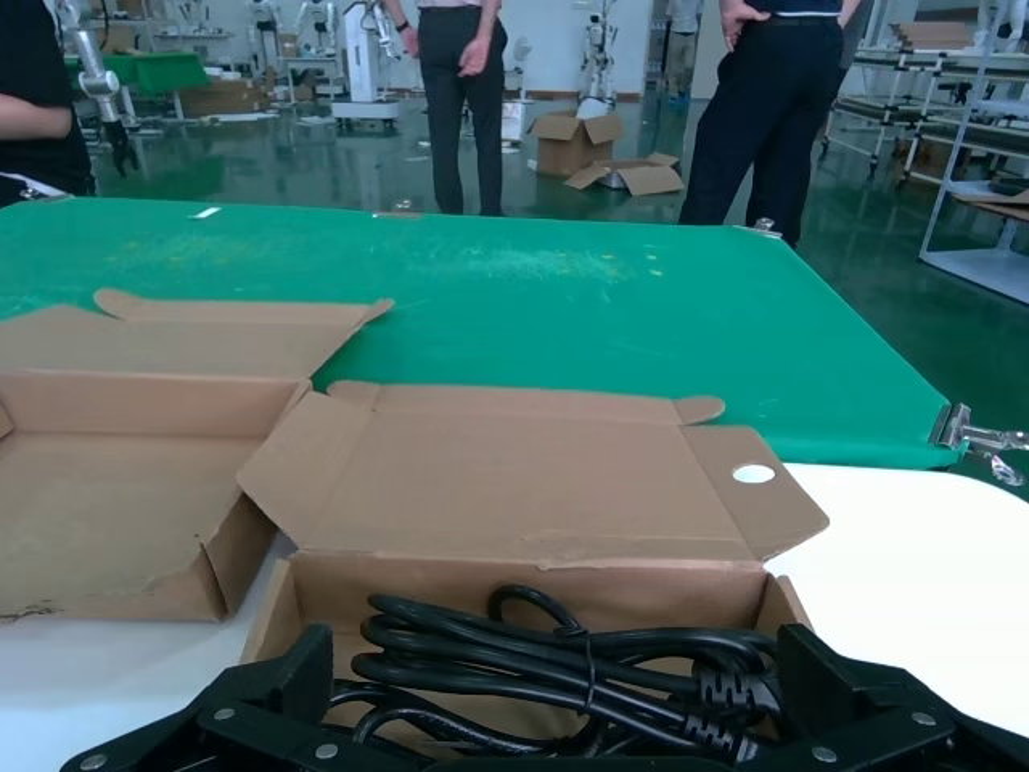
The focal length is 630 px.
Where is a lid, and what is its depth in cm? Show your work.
Position in the image: (544, 478)
Opposite edges: (247, 465), (801, 490)
Size in the image = sqrt((801 - 247)^2 + (490 - 465)^2) = 555 px
Real size ≈ 31.6 cm
Distance = focal length * real size / size in the image = 630 * 31.6 / 555 = 35.9 cm
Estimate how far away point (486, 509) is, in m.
0.353
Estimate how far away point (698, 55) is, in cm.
576.0
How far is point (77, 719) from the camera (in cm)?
28.7
